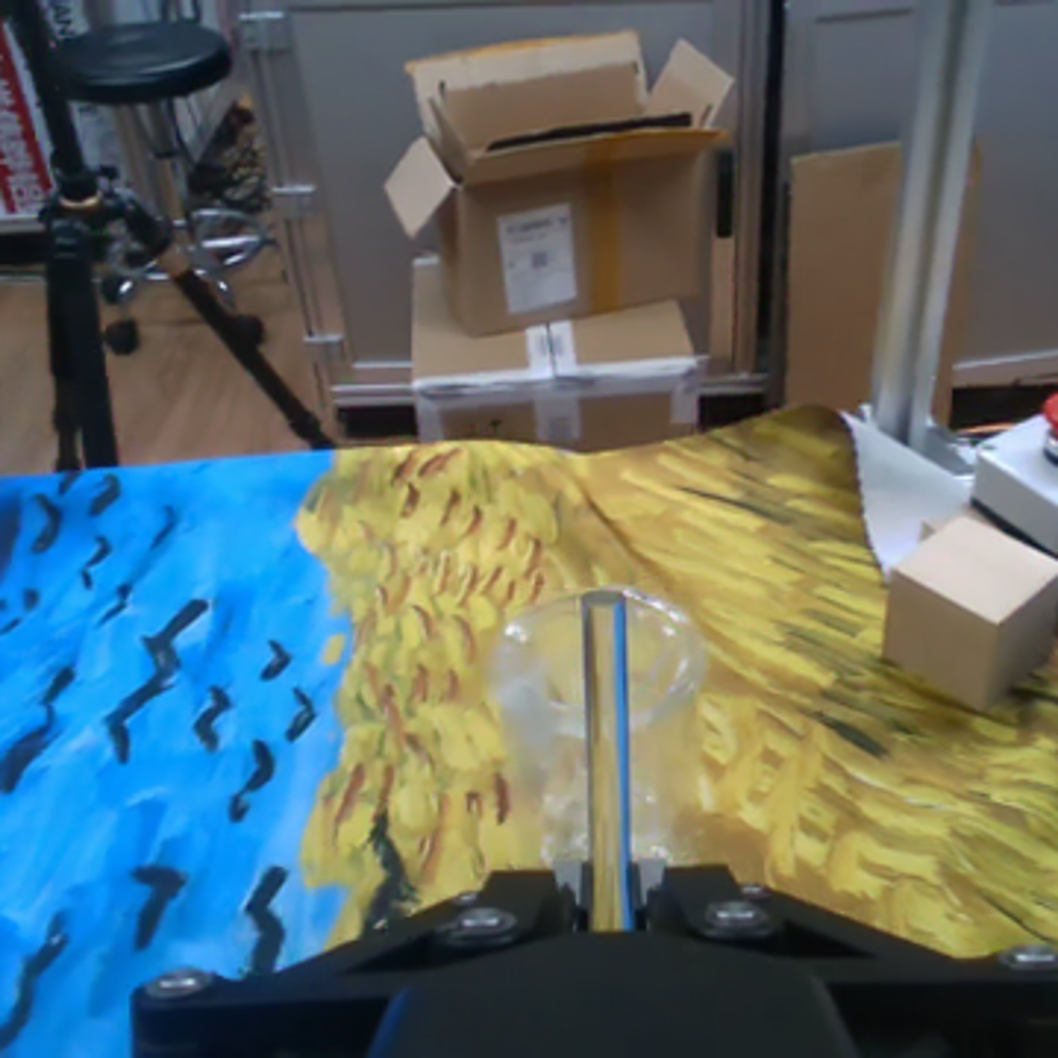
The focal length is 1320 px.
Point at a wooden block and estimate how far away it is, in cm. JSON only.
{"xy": [971, 603], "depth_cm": 60.9}
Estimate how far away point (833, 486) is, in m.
0.78
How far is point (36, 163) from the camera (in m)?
2.79
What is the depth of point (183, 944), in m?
0.54
